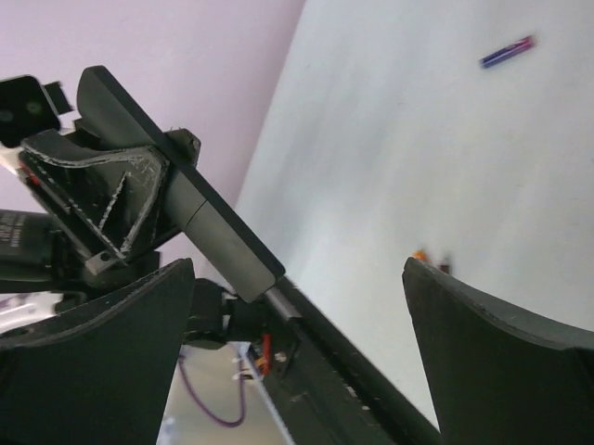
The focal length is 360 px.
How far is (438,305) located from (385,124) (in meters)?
0.364

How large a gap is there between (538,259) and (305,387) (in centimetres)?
31.0

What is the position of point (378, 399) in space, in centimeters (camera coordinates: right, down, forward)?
(8.1, 18.2, 37.7)

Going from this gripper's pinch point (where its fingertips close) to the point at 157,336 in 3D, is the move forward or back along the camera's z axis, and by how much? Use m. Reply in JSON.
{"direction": "back", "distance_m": 0.038}

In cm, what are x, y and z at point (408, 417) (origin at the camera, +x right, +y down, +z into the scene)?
(10.2, 18.2, 34.0)

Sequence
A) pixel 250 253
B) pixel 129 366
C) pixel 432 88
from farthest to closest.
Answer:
pixel 432 88, pixel 250 253, pixel 129 366

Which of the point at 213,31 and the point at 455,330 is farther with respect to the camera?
the point at 213,31

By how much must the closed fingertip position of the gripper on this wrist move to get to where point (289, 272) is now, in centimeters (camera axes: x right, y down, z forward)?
(-1.7, 5.4, 39.9)

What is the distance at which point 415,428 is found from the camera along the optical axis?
33.3 centimetres

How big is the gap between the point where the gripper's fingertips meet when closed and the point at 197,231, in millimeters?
77

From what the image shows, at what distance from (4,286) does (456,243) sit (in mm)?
374

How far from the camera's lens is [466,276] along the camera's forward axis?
31.7 cm

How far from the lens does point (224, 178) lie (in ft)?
2.524

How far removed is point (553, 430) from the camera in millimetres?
66

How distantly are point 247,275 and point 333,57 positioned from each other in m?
0.483

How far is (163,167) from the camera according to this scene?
182 millimetres

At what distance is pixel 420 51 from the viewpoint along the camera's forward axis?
0.417m

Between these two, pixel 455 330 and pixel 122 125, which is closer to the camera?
pixel 455 330

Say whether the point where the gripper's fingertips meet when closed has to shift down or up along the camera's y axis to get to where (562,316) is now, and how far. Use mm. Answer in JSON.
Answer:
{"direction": "down", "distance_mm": 48}

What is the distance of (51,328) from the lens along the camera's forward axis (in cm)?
7.8

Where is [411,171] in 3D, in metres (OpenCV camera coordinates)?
(0.120, -0.058, 0.392)

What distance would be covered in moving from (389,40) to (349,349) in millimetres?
396

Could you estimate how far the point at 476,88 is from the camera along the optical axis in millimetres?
346

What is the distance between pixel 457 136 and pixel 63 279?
37.5cm

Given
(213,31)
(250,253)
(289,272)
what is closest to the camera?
(250,253)

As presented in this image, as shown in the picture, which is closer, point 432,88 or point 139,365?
point 139,365

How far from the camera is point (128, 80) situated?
634 millimetres
